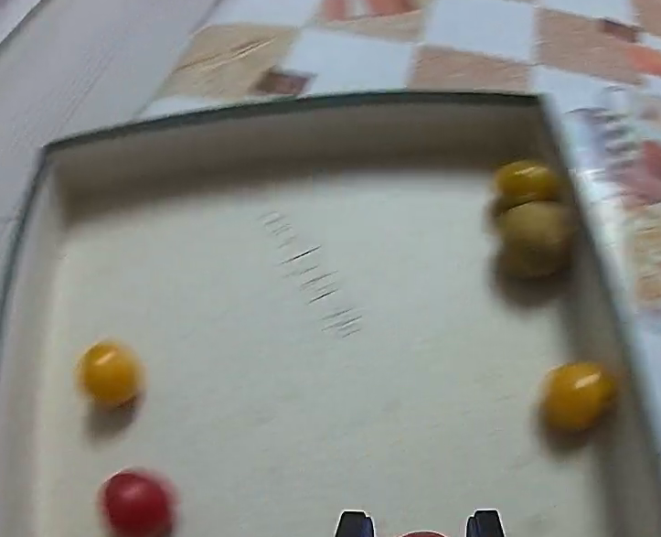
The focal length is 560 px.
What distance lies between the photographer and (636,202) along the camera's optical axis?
0.222m

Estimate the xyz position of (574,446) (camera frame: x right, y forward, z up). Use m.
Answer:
(0.080, 0.167, -0.058)

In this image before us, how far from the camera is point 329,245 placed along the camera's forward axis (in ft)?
0.700

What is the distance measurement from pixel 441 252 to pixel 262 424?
9.0 cm

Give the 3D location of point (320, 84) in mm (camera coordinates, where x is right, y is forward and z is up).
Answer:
(-7, 274, 93)

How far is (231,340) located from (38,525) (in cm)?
9.8

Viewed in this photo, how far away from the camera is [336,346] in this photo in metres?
0.191

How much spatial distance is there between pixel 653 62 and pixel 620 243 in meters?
0.147

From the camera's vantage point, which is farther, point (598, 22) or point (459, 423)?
point (598, 22)

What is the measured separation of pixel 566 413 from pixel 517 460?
22mm

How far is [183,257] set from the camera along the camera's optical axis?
0.216m

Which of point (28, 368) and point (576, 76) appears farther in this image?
point (576, 76)

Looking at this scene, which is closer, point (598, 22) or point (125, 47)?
point (598, 22)

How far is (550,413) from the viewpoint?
0.166 metres

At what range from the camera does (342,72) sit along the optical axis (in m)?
0.278

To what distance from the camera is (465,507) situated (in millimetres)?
160

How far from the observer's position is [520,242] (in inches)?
7.45

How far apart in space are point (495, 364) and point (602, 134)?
139mm

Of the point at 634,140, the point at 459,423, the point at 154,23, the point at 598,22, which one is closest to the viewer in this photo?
the point at 459,423

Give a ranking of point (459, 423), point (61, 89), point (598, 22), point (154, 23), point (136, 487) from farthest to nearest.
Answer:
point (154, 23) → point (61, 89) → point (598, 22) → point (459, 423) → point (136, 487)

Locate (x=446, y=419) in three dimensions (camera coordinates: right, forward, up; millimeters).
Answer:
(37, 175, -49)

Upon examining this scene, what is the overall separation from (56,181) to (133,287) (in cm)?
6.3

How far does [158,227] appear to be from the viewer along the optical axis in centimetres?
22.6
